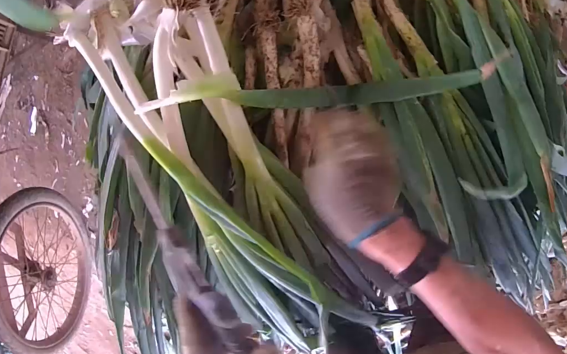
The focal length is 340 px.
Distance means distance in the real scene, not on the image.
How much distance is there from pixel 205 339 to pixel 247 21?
1.640ft

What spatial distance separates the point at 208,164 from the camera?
525mm

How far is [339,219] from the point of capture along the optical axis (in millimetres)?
385

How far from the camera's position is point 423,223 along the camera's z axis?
0.594 metres

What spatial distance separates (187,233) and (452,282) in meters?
0.379

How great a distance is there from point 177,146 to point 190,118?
48mm

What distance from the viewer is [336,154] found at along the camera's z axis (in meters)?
0.383

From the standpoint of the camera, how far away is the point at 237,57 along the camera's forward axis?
0.516 metres

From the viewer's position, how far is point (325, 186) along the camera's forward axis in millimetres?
392

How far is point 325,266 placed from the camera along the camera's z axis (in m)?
0.596

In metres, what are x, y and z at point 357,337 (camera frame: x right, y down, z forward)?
(0.167, 0.403, 0.763)

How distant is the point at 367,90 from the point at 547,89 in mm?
456

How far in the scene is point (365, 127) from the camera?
41.5 centimetres

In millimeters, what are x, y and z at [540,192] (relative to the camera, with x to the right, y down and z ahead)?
(414, 38, 436)

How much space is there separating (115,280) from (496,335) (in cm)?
54.0

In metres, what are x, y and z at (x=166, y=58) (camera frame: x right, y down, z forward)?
(-0.153, -0.145, 0.395)

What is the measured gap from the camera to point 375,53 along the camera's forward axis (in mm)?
492
